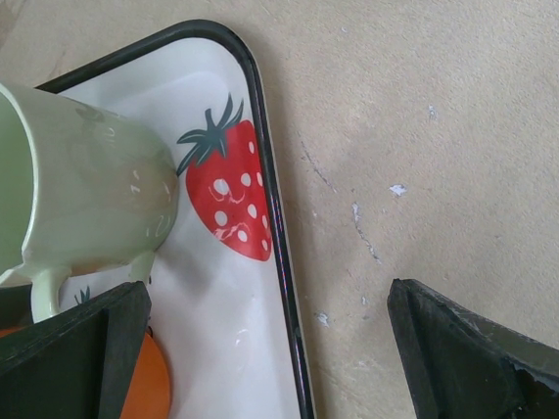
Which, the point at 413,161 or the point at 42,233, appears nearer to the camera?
the point at 42,233

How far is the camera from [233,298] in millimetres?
219

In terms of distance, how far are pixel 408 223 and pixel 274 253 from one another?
62mm

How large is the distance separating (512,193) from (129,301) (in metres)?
0.15

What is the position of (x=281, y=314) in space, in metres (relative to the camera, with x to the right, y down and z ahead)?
(0.001, 0.052, 0.205)

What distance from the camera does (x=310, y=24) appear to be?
20.8 centimetres

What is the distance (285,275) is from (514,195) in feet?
0.34

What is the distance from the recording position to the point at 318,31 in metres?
0.21

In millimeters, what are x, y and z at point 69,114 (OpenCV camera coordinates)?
(-88, -40, 179)

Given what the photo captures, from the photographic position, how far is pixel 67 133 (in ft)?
0.56

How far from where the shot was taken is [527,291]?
16.5 cm

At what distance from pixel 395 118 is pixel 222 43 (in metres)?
0.09

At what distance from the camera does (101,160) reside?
0.18 m

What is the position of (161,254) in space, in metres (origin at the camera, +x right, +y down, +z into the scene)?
(-0.067, 0.025, 0.239)

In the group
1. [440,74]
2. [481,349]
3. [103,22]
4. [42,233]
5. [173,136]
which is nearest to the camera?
[481,349]

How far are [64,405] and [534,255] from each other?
0.17m

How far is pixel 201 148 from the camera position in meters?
0.23

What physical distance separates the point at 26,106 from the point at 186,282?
115 millimetres

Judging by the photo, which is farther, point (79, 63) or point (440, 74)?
point (79, 63)

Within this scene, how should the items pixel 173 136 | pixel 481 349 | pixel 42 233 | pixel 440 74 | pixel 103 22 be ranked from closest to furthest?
pixel 481 349
pixel 42 233
pixel 440 74
pixel 173 136
pixel 103 22

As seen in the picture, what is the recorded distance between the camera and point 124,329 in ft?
0.42

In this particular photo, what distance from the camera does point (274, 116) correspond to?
0.706 feet

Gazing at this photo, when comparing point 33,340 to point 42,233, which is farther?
point 42,233
